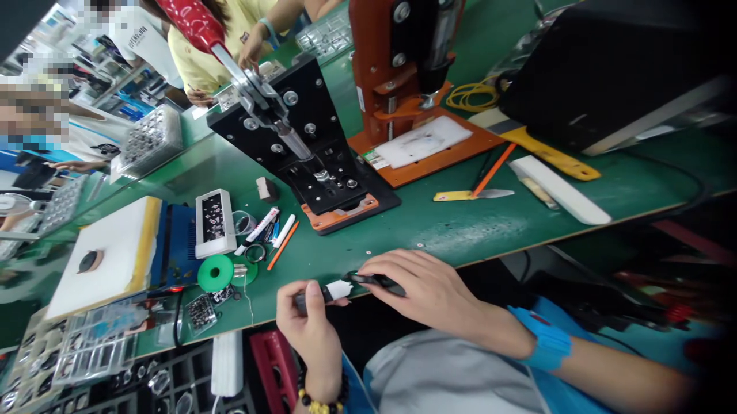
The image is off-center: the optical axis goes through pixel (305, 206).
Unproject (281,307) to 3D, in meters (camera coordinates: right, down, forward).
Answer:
(-0.029, 0.165, 0.221)

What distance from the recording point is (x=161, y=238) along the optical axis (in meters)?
0.325

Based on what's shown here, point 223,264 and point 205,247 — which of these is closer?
point 223,264

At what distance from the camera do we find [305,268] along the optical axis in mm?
307

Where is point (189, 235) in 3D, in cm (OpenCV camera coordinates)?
(-24.8, 8.2, 38.4)

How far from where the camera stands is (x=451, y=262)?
0.232 metres

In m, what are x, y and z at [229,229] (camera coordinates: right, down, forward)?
(-0.164, 0.064, 0.384)

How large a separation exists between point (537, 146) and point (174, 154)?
3.082 ft

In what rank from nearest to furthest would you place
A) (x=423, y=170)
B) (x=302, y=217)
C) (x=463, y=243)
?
(x=463, y=243) → (x=423, y=170) → (x=302, y=217)

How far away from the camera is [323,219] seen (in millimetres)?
299

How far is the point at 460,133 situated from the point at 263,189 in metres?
0.352

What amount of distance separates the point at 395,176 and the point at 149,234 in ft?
1.425

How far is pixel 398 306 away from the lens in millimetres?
212

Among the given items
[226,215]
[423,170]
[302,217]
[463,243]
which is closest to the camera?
[463,243]

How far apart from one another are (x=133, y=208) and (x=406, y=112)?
508mm

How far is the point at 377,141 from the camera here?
0.319 m

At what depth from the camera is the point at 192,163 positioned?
2.072 feet

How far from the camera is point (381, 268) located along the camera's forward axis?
8.17 inches

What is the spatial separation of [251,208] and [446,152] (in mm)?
385

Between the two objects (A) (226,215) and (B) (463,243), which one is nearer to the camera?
(B) (463,243)

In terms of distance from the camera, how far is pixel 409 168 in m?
0.284

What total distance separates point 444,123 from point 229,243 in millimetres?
467

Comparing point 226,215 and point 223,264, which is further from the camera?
point 226,215
